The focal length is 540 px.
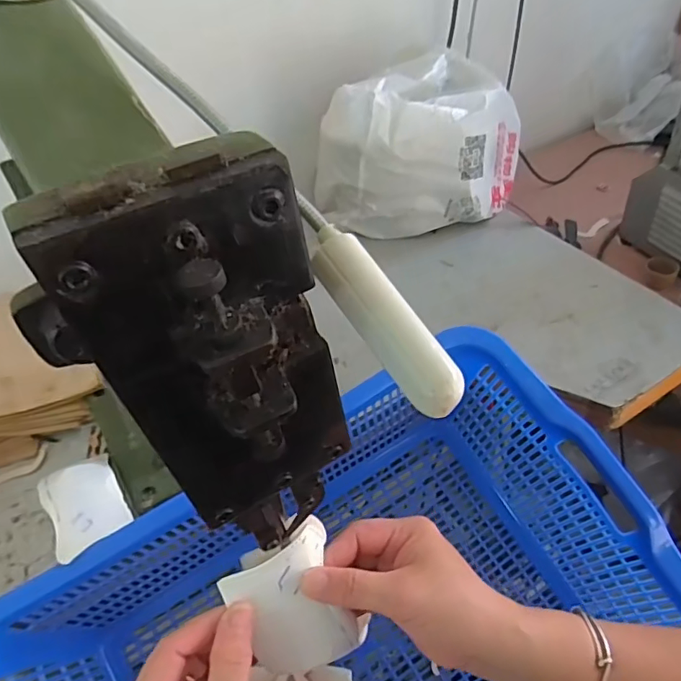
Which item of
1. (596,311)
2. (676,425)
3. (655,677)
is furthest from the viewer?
(676,425)

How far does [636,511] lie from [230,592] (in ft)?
1.117

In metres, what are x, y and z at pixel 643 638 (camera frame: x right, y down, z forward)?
(0.189, 0.186, 0.292)

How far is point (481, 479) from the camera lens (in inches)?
23.43

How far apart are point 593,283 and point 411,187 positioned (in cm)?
25.5

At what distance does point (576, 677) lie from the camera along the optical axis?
0.267m

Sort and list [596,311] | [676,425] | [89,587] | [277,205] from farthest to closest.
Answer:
1. [676,425]
2. [596,311]
3. [89,587]
4. [277,205]

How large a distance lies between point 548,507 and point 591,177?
648 mm

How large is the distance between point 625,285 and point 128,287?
601 mm

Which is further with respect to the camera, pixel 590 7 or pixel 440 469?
pixel 590 7

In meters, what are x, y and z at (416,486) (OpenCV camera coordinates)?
(0.091, 0.170, 0.596)

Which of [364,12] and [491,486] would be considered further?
[364,12]

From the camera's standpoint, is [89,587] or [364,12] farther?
[364,12]

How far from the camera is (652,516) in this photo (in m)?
0.409

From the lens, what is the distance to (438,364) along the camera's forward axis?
20.2 cm

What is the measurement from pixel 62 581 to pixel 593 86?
1.149 metres

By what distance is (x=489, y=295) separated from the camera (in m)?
0.642

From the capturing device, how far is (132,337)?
0.566 feet

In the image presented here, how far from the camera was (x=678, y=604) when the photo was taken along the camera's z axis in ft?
1.321

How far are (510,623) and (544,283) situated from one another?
476mm

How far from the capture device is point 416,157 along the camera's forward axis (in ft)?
2.187

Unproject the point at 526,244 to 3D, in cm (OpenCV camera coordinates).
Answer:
(25.8, -12.8, 72.2)

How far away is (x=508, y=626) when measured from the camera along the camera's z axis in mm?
270
